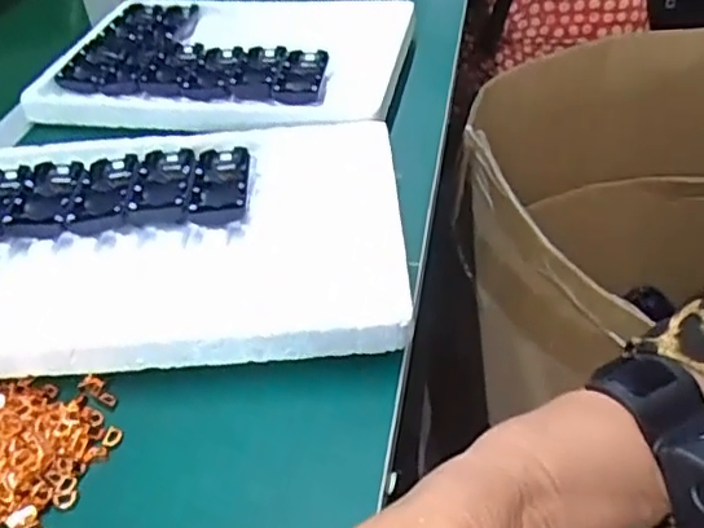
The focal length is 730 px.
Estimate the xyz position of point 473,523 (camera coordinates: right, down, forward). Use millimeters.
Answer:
(42, 89, 252)

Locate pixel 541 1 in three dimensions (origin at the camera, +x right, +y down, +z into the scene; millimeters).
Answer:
(273, -378, 1053)

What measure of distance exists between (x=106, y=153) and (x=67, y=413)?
0.812ft

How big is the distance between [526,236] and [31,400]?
0.419 m

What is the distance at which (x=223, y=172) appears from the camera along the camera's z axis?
59.2 centimetres

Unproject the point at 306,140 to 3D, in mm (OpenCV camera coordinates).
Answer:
(-38, -102, 603)

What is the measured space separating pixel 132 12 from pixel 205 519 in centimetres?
62.5

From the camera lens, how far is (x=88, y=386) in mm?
449

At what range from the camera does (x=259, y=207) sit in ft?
2.062

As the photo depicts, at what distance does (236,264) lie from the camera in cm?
65.2

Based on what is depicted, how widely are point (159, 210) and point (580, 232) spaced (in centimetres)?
73.0

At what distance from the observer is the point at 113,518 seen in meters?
0.384

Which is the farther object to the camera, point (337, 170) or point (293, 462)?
point (337, 170)

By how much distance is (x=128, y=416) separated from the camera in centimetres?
43.0

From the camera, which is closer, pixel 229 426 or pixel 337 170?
pixel 229 426

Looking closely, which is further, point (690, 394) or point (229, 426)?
point (229, 426)

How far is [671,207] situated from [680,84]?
192 millimetres

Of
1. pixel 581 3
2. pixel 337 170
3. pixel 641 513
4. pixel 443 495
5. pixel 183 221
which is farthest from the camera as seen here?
pixel 581 3

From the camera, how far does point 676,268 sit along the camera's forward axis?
1.148 meters

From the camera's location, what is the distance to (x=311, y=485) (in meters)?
0.399

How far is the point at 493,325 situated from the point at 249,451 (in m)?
0.366

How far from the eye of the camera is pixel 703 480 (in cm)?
26.8

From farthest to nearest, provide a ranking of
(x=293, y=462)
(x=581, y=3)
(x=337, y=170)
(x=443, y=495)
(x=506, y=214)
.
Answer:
(x=581, y=3), (x=506, y=214), (x=337, y=170), (x=293, y=462), (x=443, y=495)
